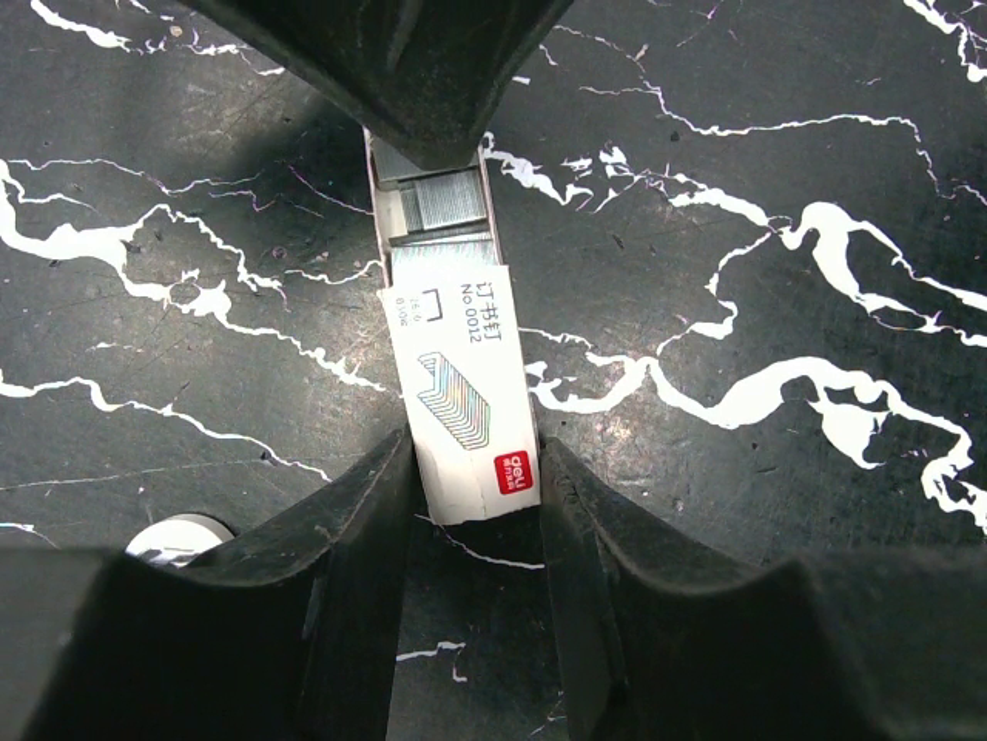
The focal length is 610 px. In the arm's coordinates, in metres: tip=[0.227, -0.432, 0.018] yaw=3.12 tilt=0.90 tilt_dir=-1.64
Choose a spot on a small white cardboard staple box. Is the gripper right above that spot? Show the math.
Small white cardboard staple box: pixel (458, 378)
Spot straight below the gripper: (474, 451)
Error right in the image ≈ -0.004 m
Error up in the image ≈ 0.017 m
Image right, in the arm's axes = (cos(yaw), sin(yaw)) = (cos(3.12), sin(3.12)) = (-1.000, 0.022)
Image up, in the arm's axes = (-sin(yaw), cos(yaw)) = (-0.022, -1.000)
Move = error right * image right + error up * image up = -0.004 * (-1.000, 0.022) + 0.017 * (-0.022, -1.000) = (0.004, -0.017) m
New position = tip + move = (0.227, -0.432) + (0.004, -0.017) = (0.231, -0.449) m
Length of the move = sqrt(0.004^2 + (-0.017)^2) = 0.017 m
Lined up (within 0.02 m)? 0.017 < 0.02, so yes
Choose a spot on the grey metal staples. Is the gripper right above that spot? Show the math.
Grey metal staples: pixel (437, 209)
Spot straight below the gripper: (474, 451)
Error right in the image ≈ -0.009 m
Error up in the image ≈ 0.058 m
Image right, in the arm's axes = (cos(yaw), sin(yaw)) = (cos(3.12), sin(3.12)) = (-1.000, 0.022)
Image up, in the arm's axes = (-sin(yaw), cos(yaw)) = (-0.022, -1.000)
Move = error right * image right + error up * image up = -0.009 * (-1.000, 0.022) + 0.058 * (-0.022, -1.000) = (0.008, -0.058) m
New position = tip + move = (0.227, -0.432) + (0.008, -0.058) = (0.235, -0.490) m
Length of the move = sqrt(0.008^2 + (-0.058)^2) = 0.059 m
Lined up (within 0.02 m)? 0.059 >= 0.02, so no
